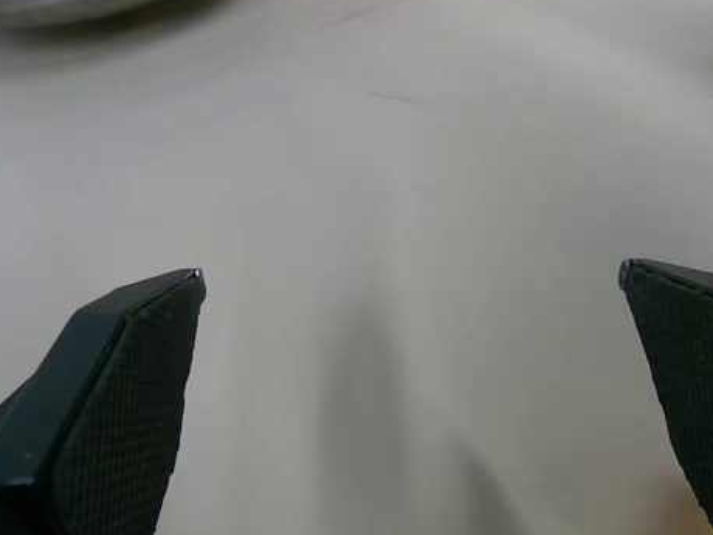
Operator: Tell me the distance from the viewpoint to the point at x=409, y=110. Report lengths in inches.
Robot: 10.0
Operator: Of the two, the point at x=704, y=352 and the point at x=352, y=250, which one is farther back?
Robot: point at x=352, y=250
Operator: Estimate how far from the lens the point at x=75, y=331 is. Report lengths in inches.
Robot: 2.9
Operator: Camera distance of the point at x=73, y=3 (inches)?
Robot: 11.0
